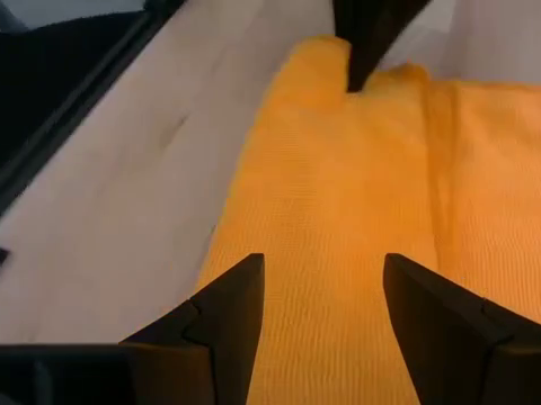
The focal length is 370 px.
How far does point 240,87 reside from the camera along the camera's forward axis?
0.766 feet

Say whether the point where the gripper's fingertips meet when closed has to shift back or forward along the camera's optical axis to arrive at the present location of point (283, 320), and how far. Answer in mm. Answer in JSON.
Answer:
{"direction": "forward", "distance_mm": 42}

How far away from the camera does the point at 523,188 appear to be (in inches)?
7.32

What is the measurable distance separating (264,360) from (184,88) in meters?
0.171

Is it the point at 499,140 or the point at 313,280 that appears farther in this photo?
the point at 499,140

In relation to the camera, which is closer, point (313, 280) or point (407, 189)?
point (313, 280)

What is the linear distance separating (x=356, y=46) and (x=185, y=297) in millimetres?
163

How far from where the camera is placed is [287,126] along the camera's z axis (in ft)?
0.663

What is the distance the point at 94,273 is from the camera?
174 mm

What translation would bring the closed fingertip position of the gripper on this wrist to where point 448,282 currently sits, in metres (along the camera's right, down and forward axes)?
(0.023, -0.001, -0.027)

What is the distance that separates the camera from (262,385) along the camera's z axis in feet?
0.450

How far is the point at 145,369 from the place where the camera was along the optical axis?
38 mm

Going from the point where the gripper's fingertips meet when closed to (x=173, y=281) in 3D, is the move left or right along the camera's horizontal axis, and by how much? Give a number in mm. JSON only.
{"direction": "left", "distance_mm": 62}

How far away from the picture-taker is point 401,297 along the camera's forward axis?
90 millimetres

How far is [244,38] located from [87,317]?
0.199m

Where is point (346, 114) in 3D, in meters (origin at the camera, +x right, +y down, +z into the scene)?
(0.044, -0.051, 0.209)

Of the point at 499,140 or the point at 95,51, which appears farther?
the point at 95,51

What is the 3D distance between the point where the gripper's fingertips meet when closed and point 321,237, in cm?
6.2

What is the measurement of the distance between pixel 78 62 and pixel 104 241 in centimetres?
13.7

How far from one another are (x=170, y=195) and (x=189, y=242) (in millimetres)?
30

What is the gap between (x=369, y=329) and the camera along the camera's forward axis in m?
0.149

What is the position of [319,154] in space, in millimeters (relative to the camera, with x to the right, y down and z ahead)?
(26, -25, 194)

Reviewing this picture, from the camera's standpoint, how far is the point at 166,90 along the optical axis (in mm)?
234

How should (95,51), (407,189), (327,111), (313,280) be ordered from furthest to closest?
(95,51) → (327,111) → (407,189) → (313,280)

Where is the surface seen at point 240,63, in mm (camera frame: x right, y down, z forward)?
(-19, -93, 245)

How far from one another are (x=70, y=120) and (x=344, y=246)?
176mm

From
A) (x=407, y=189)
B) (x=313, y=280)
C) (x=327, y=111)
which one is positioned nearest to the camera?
(x=313, y=280)
